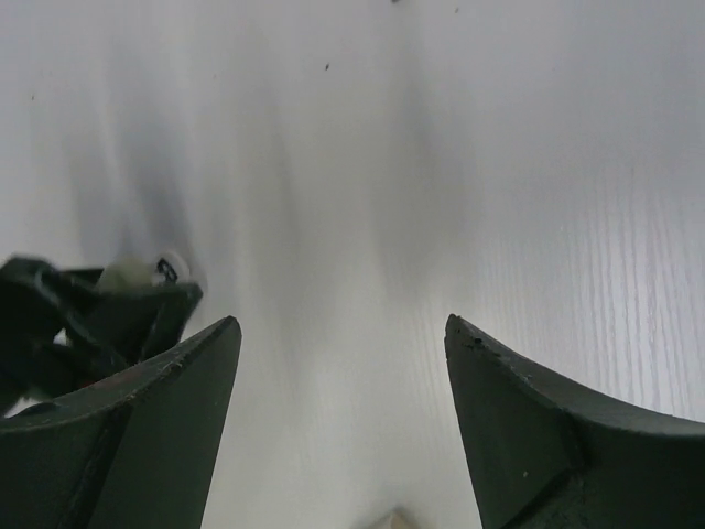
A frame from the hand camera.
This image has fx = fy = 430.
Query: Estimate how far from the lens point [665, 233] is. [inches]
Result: Approximately 8.1 inches.
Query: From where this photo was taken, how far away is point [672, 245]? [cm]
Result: About 20.7 centimetres.
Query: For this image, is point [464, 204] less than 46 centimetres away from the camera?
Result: Yes
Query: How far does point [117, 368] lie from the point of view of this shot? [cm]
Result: 21.0 centimetres, roughly.
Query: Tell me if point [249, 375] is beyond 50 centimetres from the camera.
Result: No
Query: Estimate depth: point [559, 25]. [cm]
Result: 21.0 centimetres.
